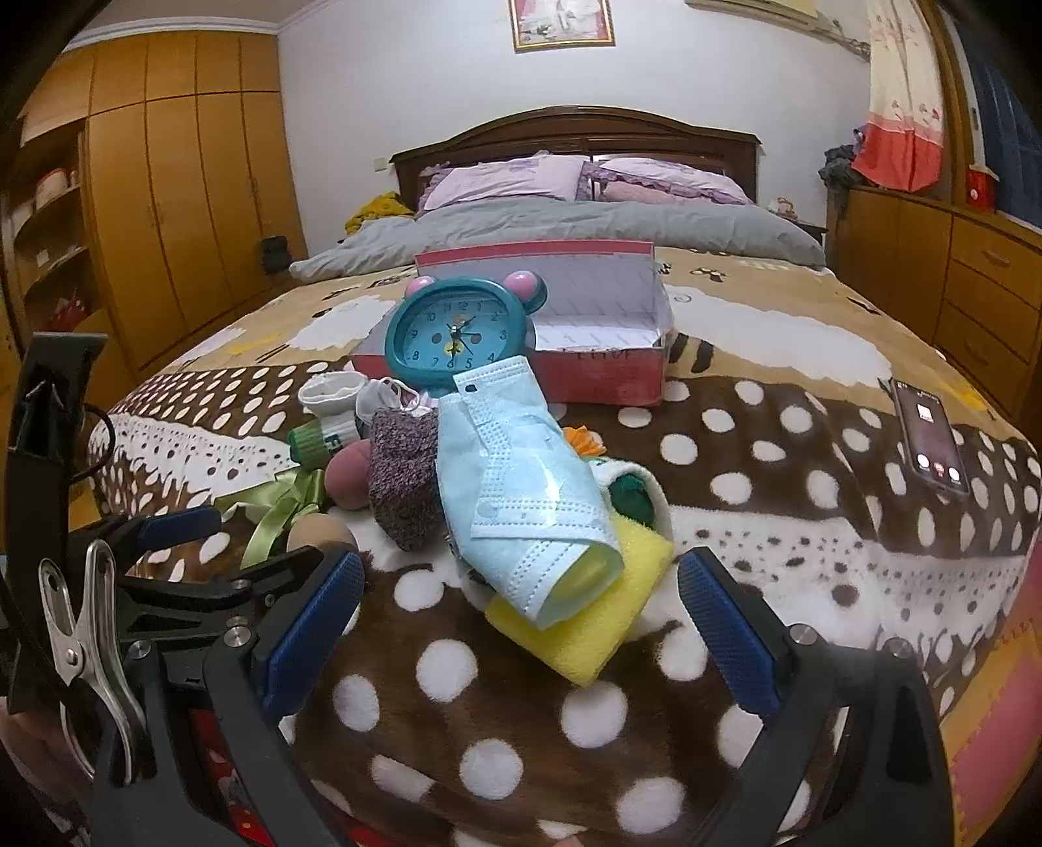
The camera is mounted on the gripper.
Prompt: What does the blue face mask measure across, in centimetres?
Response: 6.3

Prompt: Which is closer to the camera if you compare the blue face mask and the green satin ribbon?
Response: blue face mask

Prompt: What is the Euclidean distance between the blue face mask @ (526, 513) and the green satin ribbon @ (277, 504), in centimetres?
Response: 18.7

